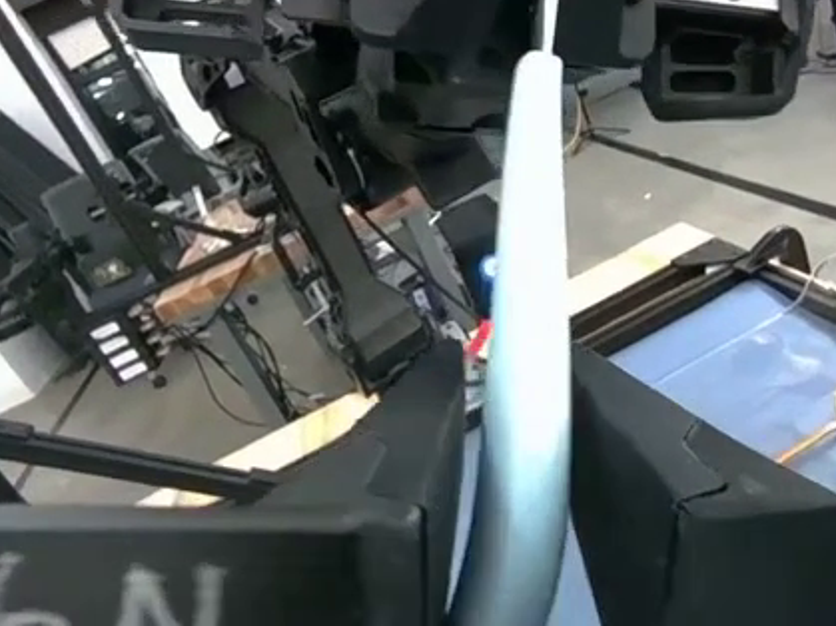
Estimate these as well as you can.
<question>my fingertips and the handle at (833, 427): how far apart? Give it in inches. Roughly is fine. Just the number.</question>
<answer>17</answer>
